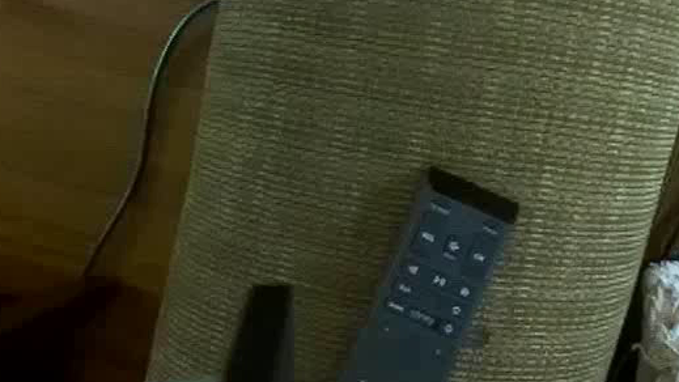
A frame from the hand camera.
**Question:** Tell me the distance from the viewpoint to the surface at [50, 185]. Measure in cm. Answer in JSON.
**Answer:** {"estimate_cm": 120.9}

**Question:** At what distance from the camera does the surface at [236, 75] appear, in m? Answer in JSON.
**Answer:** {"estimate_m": 0.478}

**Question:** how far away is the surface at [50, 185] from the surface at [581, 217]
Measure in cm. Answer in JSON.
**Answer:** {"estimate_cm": 89.0}

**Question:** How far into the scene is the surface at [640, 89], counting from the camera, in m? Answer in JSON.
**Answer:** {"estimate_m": 0.462}

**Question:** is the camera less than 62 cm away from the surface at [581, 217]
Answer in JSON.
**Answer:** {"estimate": true}

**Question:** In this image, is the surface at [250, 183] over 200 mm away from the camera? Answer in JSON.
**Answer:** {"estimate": true}

